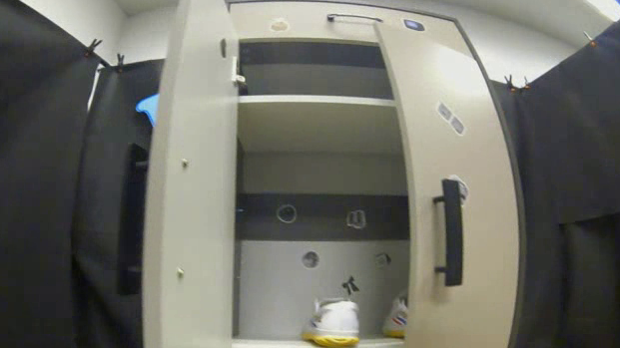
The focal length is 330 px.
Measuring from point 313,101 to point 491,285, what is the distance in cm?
43.0

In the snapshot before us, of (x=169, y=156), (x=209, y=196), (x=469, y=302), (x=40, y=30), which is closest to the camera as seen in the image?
(x=169, y=156)

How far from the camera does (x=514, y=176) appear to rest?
0.456 meters

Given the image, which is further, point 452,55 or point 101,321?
point 101,321

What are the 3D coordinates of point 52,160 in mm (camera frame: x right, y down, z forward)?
(-714, -86, 694)

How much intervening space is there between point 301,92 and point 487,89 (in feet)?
1.362

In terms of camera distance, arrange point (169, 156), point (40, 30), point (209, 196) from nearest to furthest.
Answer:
point (169, 156) < point (209, 196) < point (40, 30)

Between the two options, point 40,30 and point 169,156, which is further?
point 40,30

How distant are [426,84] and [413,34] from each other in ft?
0.487

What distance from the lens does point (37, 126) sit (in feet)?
2.130

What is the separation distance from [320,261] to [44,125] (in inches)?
34.22

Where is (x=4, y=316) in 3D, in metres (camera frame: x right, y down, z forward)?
(-0.720, 0.351, 0.420)

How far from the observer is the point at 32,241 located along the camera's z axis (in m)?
0.574

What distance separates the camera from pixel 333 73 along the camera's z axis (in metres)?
0.674

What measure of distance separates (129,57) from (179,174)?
1.781 m

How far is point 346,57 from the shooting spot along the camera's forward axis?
2.045ft

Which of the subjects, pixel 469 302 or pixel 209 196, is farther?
pixel 469 302

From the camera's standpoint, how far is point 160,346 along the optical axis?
5.96 inches

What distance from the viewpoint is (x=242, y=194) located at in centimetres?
69.4

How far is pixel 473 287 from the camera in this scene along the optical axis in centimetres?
39.9

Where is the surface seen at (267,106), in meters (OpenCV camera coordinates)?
(-0.068, -0.132, 0.527)

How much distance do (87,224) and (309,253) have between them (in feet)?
2.121

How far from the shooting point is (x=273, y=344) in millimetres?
388
